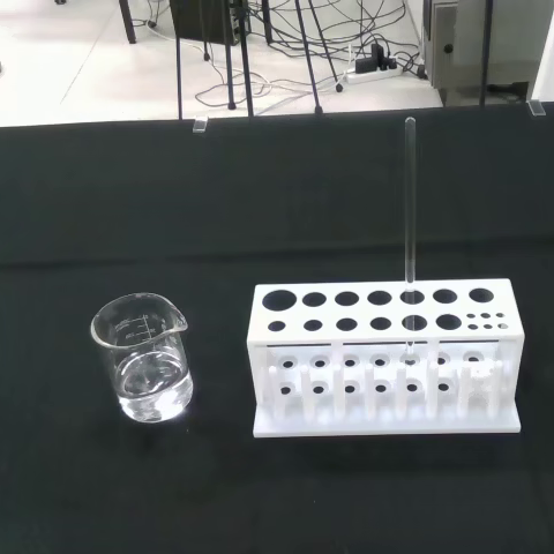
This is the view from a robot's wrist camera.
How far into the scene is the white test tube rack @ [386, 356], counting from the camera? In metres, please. Depth: 0.61 m.
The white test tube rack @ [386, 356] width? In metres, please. Something like 0.13 m.
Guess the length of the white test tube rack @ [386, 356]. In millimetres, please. Probably 226 mm.
